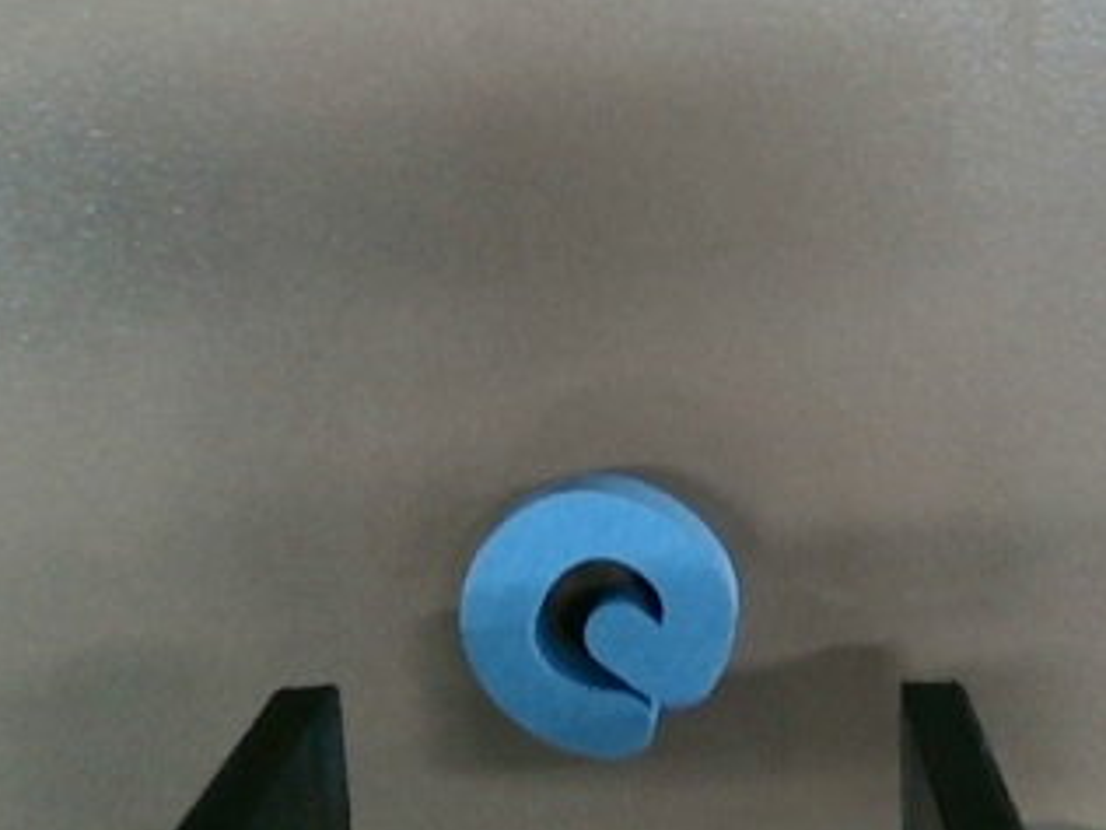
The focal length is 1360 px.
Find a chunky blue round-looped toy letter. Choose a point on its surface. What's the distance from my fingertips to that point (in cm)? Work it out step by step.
Where the fingertips would meet: pixel (618, 740), depth ≈ 16.4 cm
Chunky blue round-looped toy letter: pixel (596, 555), depth ≈ 15.7 cm
Ahead = object depth - fingertip depth = 15.7 - 16.4 = -0.7 cm
Right of the fingertips ≈ -0.2 cm
Down from the fingertips ≈ -2.4 cm
Straight-line distance = sqrt(ahead^2 + right^2 + down^2) = sqrt((-0.7)^2 + (-0.2)^2 + (-2.4)^2) = 2.5 cm
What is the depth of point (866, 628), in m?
0.165
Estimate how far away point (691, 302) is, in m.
0.160
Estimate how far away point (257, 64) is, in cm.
15.9
